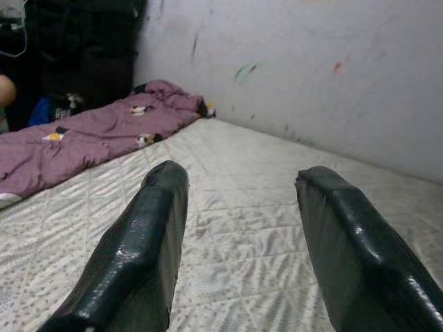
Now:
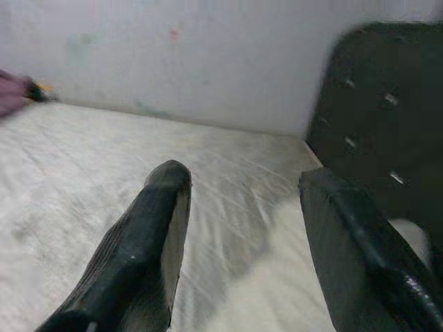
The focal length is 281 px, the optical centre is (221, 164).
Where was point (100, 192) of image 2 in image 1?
[258, 211]
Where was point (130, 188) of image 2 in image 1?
[285, 213]
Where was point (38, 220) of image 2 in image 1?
[212, 225]
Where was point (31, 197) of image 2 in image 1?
[205, 202]
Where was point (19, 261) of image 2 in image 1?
[202, 258]
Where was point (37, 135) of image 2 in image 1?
[204, 146]
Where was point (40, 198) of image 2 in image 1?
[211, 204]
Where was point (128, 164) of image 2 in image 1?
[281, 188]
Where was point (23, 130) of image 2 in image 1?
[193, 141]
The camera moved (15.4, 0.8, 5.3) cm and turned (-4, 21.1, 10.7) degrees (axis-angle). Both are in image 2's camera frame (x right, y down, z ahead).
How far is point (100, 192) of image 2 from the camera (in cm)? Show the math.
Match in image 1: (258, 211)
Lens distortion: small
Without the rotation = (258, 211) rotated by (4, -21.1, -10.7) degrees = (160, 194)
Shift in x = 160 - 100 = 60 px
Pixels from centre = 160 - 221 = -61 px
Depth = (focal length * move right - pixels from centre * move ahead) / shift = (281 * 15.4 - (-61) * 5.3) / 60 = (4327.4 - (-323.3)) / 60 = 4650.7 / 60 = 77.5 cm
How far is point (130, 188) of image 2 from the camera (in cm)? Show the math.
Match in image 1: (285, 213)
Lens distortion: small
Without the rotation = (285, 213) rotated by (4, -21.1, -10.7) degrees = (187, 189)
Shift in x = 187 - 130 = 57 px
Pixels from centre = 187 - 221 = -34 px
Depth = (focal length * move right - pixels from centre * move ahead) / shift = (281 * 15.4 - (-34) * 5.3) / 57 = (4327.4 - (-180.2)) / 57 = 4507.6 / 57 = 79.1 cm
